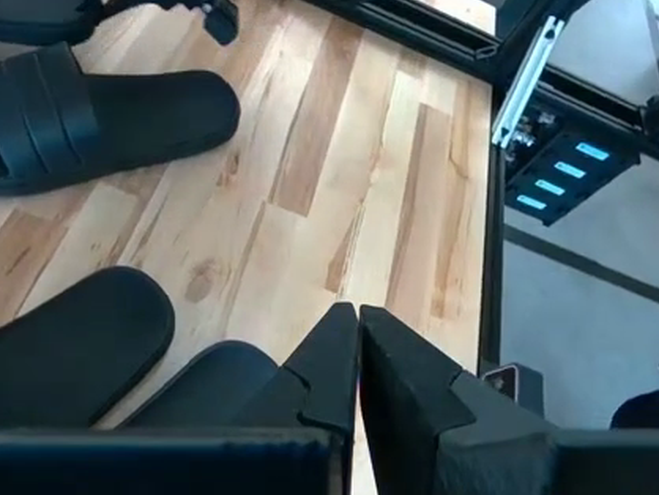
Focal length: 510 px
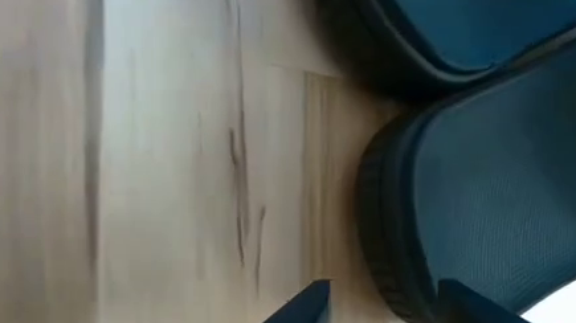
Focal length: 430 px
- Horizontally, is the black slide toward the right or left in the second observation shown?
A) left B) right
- B
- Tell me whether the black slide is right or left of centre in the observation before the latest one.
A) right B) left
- B
